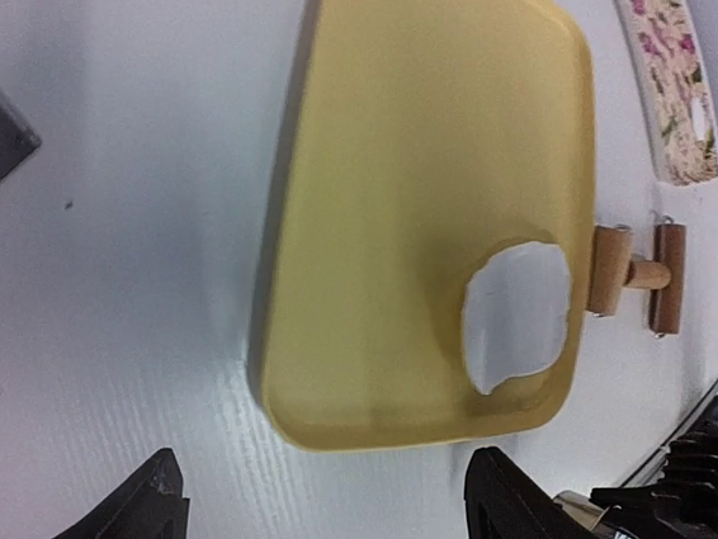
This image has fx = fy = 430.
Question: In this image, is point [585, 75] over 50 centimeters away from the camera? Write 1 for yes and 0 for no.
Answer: 0

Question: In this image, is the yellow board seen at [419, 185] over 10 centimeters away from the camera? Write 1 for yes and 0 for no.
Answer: 1

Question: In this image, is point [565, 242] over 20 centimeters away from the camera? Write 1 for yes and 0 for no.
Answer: 1

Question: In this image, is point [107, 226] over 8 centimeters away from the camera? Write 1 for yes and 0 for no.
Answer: 1

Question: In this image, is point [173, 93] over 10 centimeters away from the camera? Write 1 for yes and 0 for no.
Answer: 1

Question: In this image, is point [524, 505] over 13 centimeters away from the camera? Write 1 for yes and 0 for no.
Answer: 0

